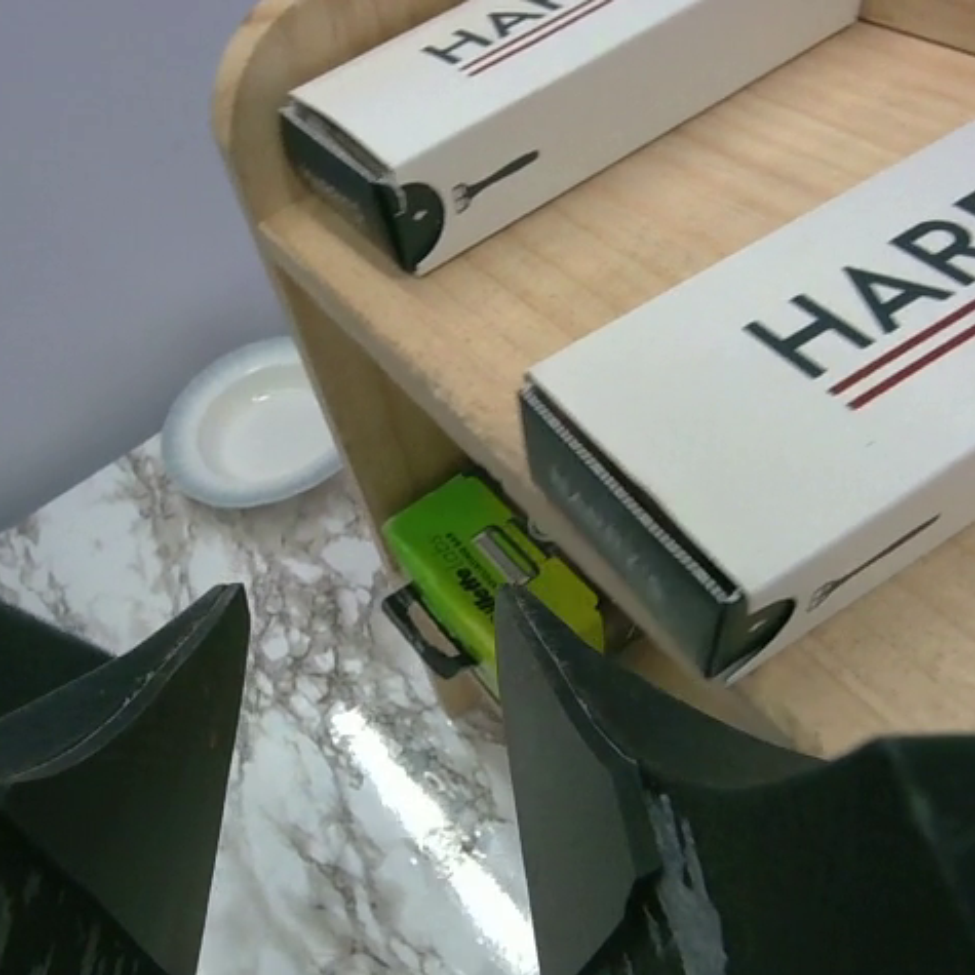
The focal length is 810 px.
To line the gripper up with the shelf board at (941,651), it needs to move 9.6cm to the right.
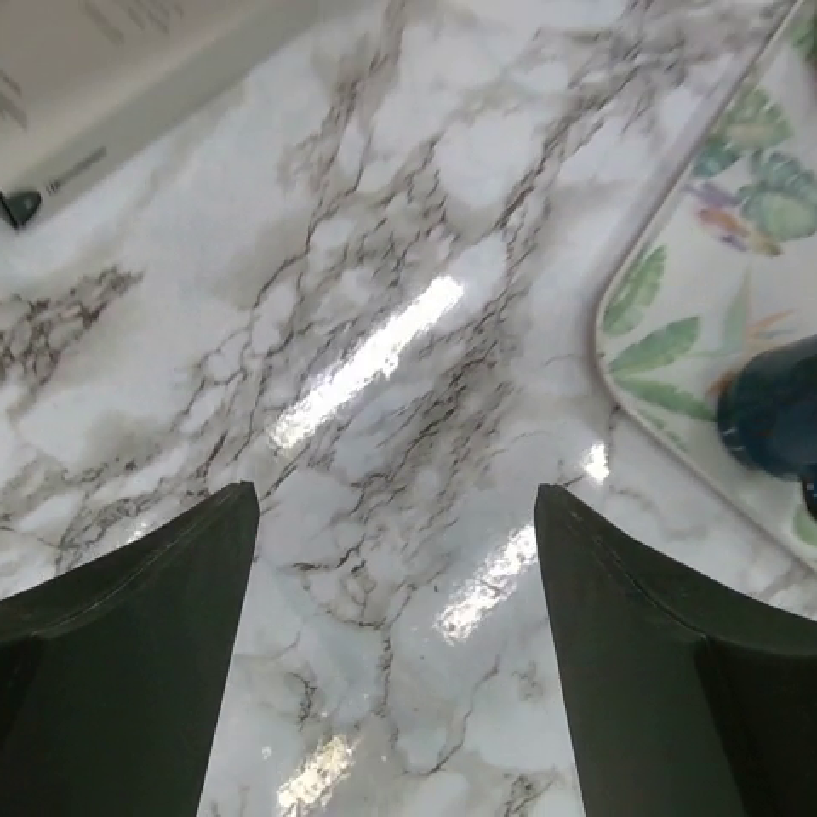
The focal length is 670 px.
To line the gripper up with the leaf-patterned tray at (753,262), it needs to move 18.3cm to the right.
